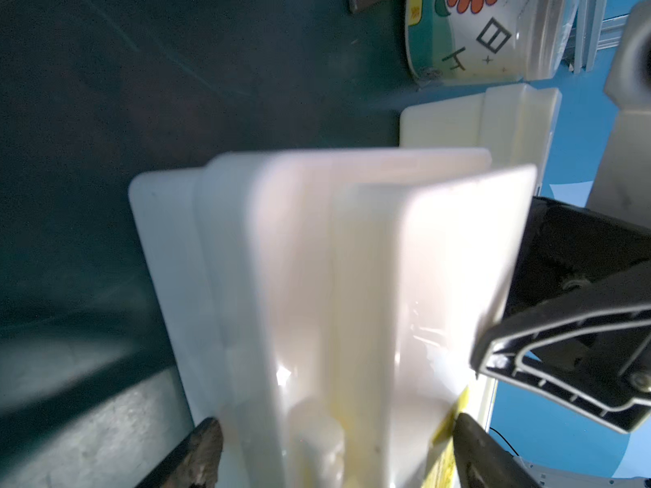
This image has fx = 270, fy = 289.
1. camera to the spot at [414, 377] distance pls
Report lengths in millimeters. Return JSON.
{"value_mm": 60}
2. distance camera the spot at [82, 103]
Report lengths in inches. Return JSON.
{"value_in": 3.1}
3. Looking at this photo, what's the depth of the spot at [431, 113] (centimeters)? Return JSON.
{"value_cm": 18.2}
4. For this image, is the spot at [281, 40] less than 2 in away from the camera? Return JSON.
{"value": false}
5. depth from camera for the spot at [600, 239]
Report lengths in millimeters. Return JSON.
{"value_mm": 109}
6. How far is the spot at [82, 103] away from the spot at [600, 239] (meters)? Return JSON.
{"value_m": 0.185}
